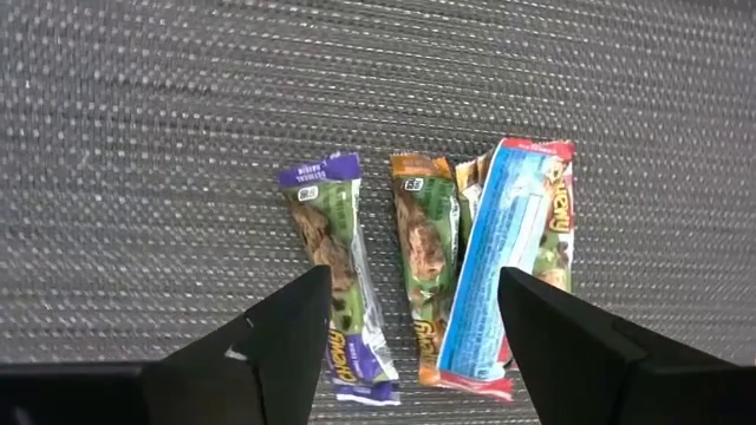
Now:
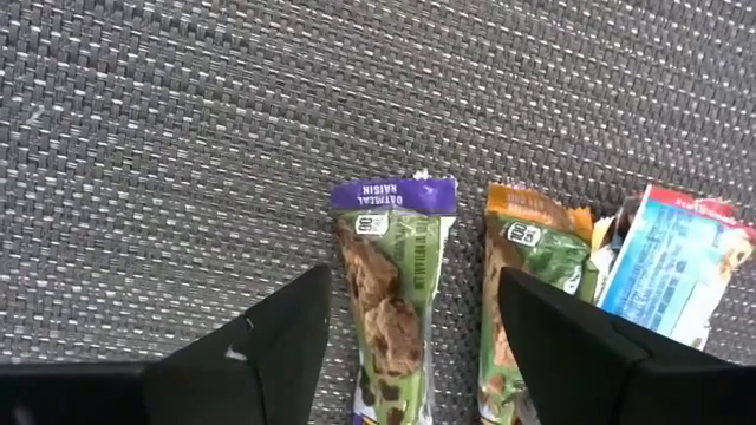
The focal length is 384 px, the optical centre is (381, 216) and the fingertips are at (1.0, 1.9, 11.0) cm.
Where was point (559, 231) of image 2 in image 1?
[435, 177]
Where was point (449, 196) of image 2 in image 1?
[355, 166]
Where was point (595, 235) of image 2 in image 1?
[459, 175]
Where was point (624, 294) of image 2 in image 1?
[487, 212]
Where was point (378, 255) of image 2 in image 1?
[315, 212]
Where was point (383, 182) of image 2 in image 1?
[311, 164]
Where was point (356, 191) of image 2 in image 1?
[294, 173]
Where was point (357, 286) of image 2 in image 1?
[306, 237]
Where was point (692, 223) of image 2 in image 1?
[525, 158]
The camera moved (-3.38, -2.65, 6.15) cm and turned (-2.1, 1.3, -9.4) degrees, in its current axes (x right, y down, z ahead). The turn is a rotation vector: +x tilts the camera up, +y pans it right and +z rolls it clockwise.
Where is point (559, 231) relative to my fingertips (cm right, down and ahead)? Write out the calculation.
In image 1: (435, 177)
Lens distortion: small
Corrected for the turn = (435, 177) rotated by (2.1, -1.3, 9.4) degrees = (433, 172)
Parallax in x = 433 - 559 = -126 px
Pixels from centre = 433 - 381 = 52 px
Depth = (focal length × move right - pixels from centre × move ahead) / parallax = (384 × (-3.38) - 52 × 6.15) / (-126) = (-1297.92 - 319.8) / (-126) = -1617.72 / (-126) = 12.8 cm
Right of the camera = (x - centre x) × depth / focal length = (559 - 381) × 12.8 / 384 = 5.9 cm
Down from the camera = (y - centre y) × depth / focal length = (231 - 216) × 12.8 / 384 = 0.5 cm
Offset = (right, down, depth) - fingertips = (5.9, 0.5, 12.8) - (1.0, 1.9, 11.0) = (4.9, -1.4, 1.8) cm
Would the fingertips close on that exact spot? no
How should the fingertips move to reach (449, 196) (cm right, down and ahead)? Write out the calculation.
In image 1: (355, 166)
Lens distortion: small
Corrected for the turn = (355, 166) rotated by (2.1, -1.3, 9.4) degrees = (356, 147)
Parallax in x = 356 - 449 = -93 px
Pixels from centre = 356 - 381 = -25 px
Depth = (focal length × move right - pixels from centre × move ahead) / parallax = (384 × (-3.38) - (-25) × 6.15) / (-93) = (-1297.92 - (-153.75)) / (-93) = -1144.17 / (-93) = 12.3 cm
Right of the camera = (x - centre x) × depth / focal length = (449 - 381) × 12.3 / 384 = 2.2 cm
Down from the camera = (y - centre y) × depth / focal length = (196 - 216) × 12.3 / 384 = -0.6 cm
Offset = (right, down, depth) - fingertips = (2.2, -0.6, 12.3) - (1.0, 1.9, 11.0) = (1.2, -2.5, 1.3) cm
Would the fingertips close on that exact spot? no
